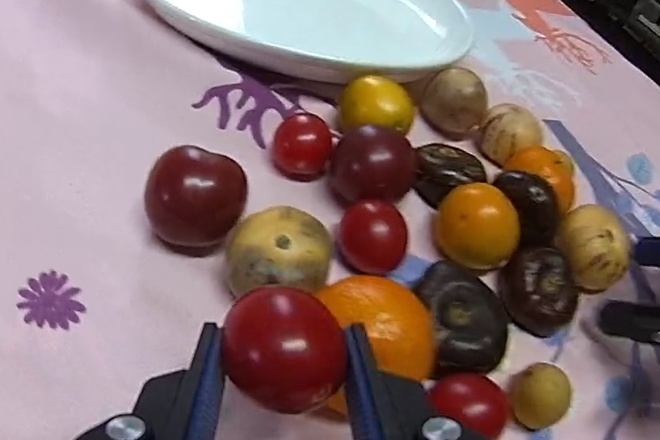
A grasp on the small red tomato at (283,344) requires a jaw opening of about 2.8cm.
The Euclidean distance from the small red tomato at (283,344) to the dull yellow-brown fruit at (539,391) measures 11.7cm.
